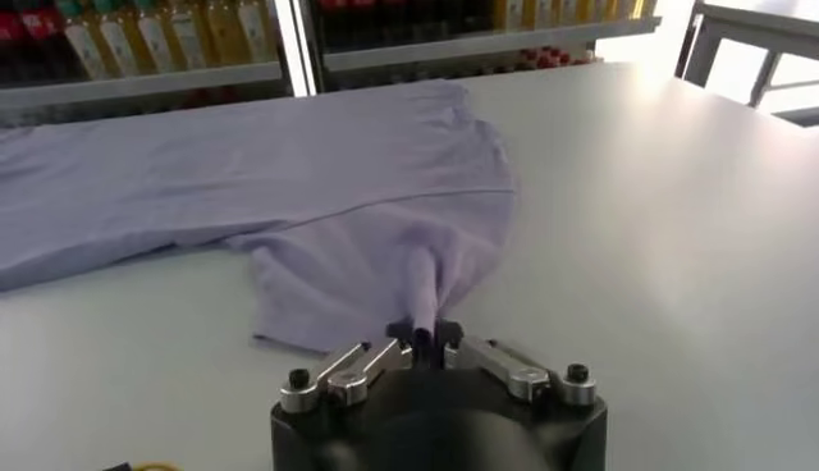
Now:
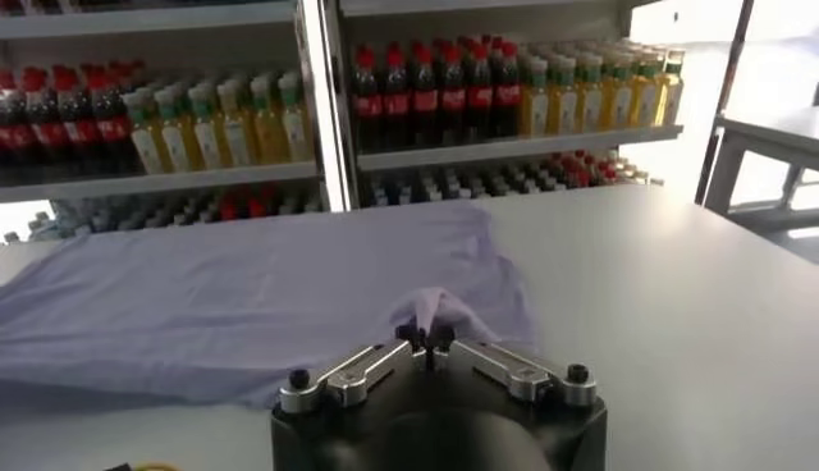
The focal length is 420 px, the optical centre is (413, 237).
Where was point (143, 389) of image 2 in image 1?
[116, 251]
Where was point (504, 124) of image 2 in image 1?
[478, 17]
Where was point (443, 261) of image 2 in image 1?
[419, 133]
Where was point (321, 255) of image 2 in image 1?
[291, 133]
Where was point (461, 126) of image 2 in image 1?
[432, 19]
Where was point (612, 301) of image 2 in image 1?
[588, 158]
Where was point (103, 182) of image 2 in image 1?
[40, 88]
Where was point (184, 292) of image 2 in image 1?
[148, 171]
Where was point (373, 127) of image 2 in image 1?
[338, 21]
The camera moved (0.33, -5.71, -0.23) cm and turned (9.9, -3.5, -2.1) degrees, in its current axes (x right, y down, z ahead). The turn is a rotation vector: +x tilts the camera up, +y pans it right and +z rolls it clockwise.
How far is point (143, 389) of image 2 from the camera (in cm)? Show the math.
Same point in image 1: (116, 251)
Lens distortion: small
With the camera's turn undone = (116, 251) rotated by (-9.9, 3.5, 2.1) degrees = (146, 312)
Disparity in y = 312 − 389 = -77 px
Pixels from centre = 312 − 237 = 75 px
Depth = (focal length × move down − pixels from centre × move ahead) ÷ disparity = (420 × (-5.71) − 75 × (-0.23)) ÷ (-77) = (-2398.2 − (-17.25)) ÷ (-77) = -2380.95 ÷ (-77) = 30.9 cm
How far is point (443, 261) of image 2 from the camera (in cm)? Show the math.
Same point in image 1: (419, 133)
Lens distortion: small
With the camera's turn undone = (419, 133) rotated by (-9.9, 3.5, 2.1) degrees = (447, 208)
Disparity in y = 208 − 261 = -53 px
Pixels from centre = 208 − 237 = -29 px
Depth = (focal length × move down − pixels from centre × move ahead) ÷ disparity = (420 × (-5.71) − (-29) × (-0.23)) ÷ (-53) = (-2398.2 − 6.67) ÷ (-53) = -2404.87 ÷ (-53) = 45.4 cm
